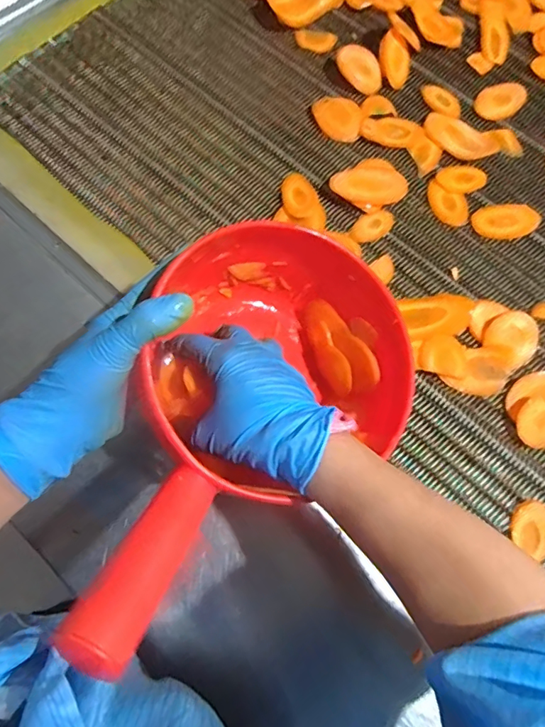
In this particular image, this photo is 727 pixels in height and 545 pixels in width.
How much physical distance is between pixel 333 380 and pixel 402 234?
22.7 centimetres

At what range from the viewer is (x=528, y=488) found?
474mm

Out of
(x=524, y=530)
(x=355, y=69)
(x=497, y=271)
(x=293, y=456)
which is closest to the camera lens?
(x=293, y=456)

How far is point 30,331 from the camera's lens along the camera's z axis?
463 mm

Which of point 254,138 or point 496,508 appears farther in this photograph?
point 254,138

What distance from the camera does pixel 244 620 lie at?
0.452 m

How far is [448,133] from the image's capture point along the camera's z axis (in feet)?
1.970

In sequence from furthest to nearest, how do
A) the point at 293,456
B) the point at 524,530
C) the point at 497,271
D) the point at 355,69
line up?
the point at 355,69, the point at 497,271, the point at 524,530, the point at 293,456

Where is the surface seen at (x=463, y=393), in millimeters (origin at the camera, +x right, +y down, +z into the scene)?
(192, 30, 499)

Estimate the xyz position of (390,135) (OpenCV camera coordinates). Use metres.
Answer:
(0.142, -0.273, 0.594)

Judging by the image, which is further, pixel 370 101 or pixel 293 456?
pixel 370 101

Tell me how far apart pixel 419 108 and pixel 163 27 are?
348 millimetres

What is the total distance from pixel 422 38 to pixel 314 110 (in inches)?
7.46

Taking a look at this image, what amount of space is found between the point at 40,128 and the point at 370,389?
1.715 feet

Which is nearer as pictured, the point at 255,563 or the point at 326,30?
the point at 255,563

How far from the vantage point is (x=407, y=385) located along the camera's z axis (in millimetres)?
360

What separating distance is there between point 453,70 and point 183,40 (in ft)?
1.158

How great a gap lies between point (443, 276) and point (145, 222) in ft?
1.118

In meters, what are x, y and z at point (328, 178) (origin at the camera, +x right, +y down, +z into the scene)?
(0.066, -0.216, 0.579)

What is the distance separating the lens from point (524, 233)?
0.560m

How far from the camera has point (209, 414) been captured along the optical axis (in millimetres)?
319

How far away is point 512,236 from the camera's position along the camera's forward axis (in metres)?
0.561

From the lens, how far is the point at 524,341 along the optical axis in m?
0.511
